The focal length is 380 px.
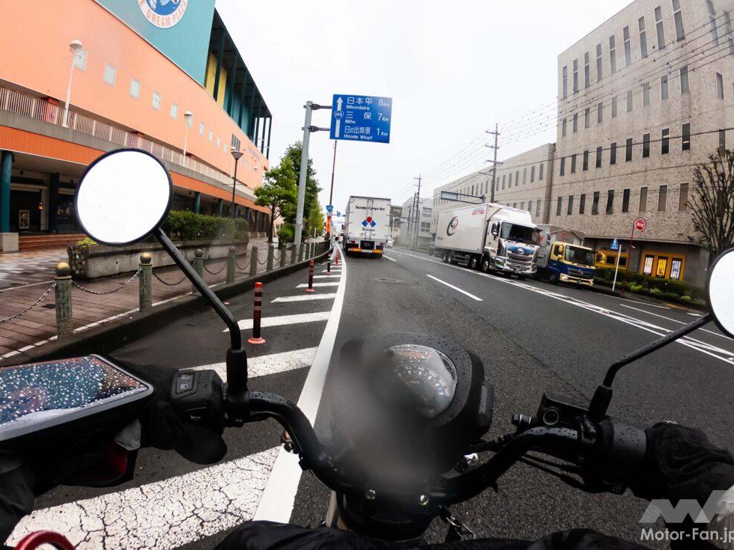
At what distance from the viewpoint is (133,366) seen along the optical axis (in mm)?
1093

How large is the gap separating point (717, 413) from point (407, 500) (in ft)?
16.3

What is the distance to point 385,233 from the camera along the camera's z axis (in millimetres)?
26765

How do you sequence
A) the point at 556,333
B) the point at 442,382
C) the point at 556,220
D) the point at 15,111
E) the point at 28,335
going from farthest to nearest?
the point at 556,220, the point at 15,111, the point at 556,333, the point at 28,335, the point at 442,382

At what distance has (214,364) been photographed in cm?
449

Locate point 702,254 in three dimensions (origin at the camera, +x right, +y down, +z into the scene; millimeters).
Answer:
(20280, -1268, 23321)

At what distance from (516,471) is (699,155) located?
29.8 m

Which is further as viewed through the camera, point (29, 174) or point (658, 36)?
point (658, 36)

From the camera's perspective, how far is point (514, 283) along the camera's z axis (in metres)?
17.7

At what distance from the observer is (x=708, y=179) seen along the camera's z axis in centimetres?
2178

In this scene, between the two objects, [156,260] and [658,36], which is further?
[658,36]

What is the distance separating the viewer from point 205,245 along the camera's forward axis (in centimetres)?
1602

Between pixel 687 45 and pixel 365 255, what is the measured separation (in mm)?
24863

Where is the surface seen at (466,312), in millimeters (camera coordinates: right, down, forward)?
(2270, 859, 8774)

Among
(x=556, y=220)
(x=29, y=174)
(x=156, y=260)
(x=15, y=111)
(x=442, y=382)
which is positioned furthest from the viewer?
(x=556, y=220)

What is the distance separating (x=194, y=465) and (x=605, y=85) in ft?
130

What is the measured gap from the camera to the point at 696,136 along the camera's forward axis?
23823 millimetres

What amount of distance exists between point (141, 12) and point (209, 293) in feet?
105

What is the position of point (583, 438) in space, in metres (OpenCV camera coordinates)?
(0.59, 0.44, 1.04)

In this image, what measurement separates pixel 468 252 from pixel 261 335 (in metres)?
21.6

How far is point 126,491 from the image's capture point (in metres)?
2.31

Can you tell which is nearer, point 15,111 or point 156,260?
point 156,260

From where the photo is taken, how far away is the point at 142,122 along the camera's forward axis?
85.0 feet
